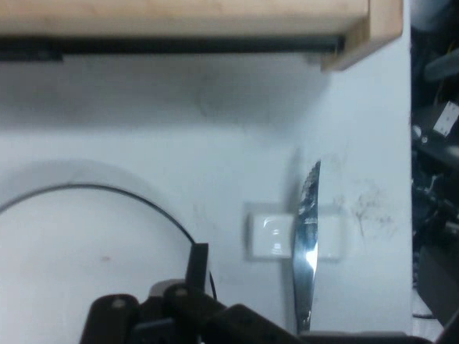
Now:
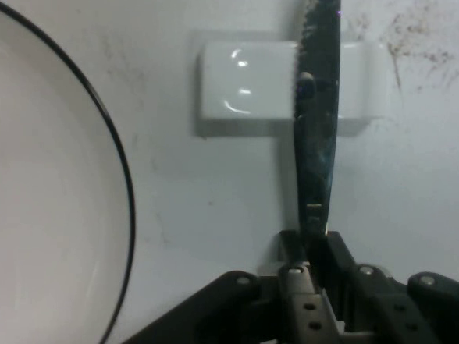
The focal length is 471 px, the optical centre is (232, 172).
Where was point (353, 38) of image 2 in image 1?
[336, 208]
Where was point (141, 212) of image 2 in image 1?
hidden
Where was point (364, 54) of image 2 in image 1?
[341, 222]
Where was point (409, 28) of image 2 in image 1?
[367, 203]
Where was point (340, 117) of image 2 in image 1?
[328, 255]
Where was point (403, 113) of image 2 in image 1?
[365, 251]
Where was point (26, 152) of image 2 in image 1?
[148, 270]
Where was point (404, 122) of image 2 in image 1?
[365, 256]
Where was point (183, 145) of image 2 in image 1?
[237, 266]
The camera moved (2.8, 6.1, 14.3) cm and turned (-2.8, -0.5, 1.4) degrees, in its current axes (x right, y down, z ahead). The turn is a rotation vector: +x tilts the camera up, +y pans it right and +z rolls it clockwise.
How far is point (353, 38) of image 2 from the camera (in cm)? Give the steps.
Match in image 1: (336, 208)
Lens distortion: small
Without the rotation = (336, 208) rotated by (2.8, 0.5, -1.4) degrees = (341, 182)
Disparity in y = 182 − 38 = 144 px
Pixels from centre = 182 − 172 = 10 px
Depth = (focal length × move down − pixels from centre × move ahead) / disparity = (471 × 6.1 − 10 × 14.3) / 144 = (2873.1 − 143) / 144 = 2730.1 / 144 = 19.0 cm
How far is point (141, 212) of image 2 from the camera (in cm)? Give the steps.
Match in image 1: hidden, so can't triangulate
Estimated depth ≈ 19.4 cm
